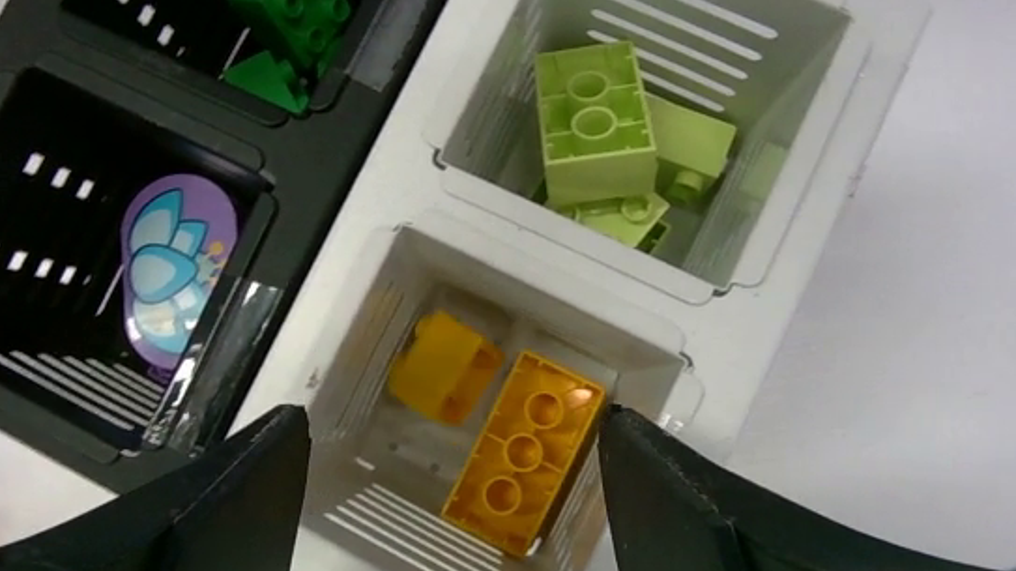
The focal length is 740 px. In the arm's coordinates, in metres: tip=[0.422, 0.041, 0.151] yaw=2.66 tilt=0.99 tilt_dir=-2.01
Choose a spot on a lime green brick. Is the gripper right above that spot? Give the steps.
Lime green brick: pixel (595, 117)
Going straight down, the gripper lands at: (481, 420)
Error right in the image ≈ 0.039 m
Error up in the image ≈ 0.090 m
Image right, in the arm's axes = (cos(yaw), sin(yaw)) = (cos(2.66), sin(2.66)) = (-0.886, 0.463)
Image up, in the arm's axes = (-sin(yaw), cos(yaw)) = (-0.463, -0.886)
Move = error right × image right + error up × image up = 0.039 × (-0.886, 0.463) + 0.090 × (-0.463, -0.886) = (-0.076, -0.062) m
Goal = tip + move = (0.422, 0.041) + (-0.076, -0.062) = (0.346, -0.021) m
Length of the move = √((-0.076)² + (-0.062)²) = 0.098 m
Lined up (within 0.02 m)? 0.098 ≥ 0.02, so no
